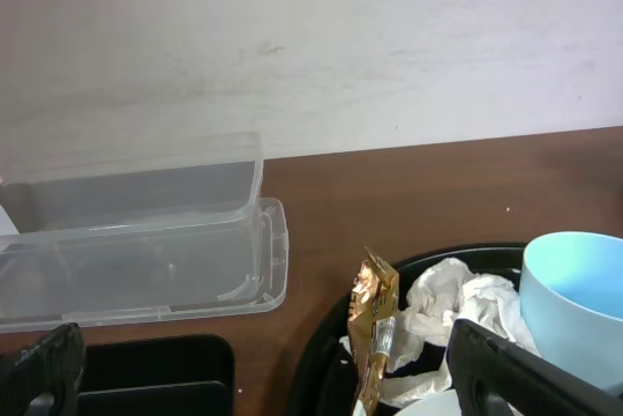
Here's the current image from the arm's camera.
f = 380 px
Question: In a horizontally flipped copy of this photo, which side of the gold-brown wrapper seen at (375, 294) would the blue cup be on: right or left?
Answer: left

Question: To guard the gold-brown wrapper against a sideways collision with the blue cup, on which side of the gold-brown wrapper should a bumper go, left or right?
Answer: right

